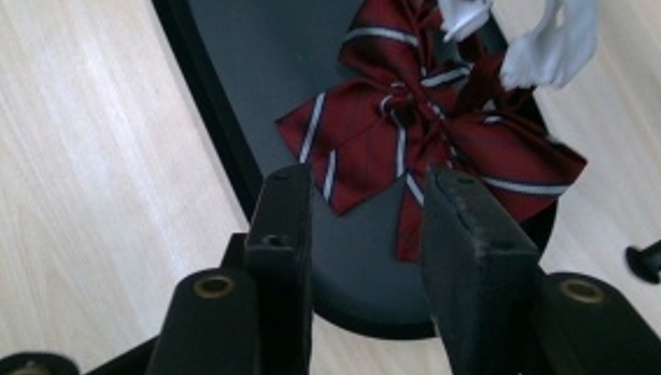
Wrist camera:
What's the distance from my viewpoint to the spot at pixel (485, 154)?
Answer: about 0.226 m
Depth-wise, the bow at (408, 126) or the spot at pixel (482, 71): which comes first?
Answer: the spot at pixel (482, 71)
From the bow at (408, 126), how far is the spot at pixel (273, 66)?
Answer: about 0.083 m
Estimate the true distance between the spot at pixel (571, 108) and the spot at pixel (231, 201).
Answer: about 0.195 m
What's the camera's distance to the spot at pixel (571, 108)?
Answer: about 0.278 m
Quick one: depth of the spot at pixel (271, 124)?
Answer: about 0.283 m
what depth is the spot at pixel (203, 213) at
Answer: about 0.286 m
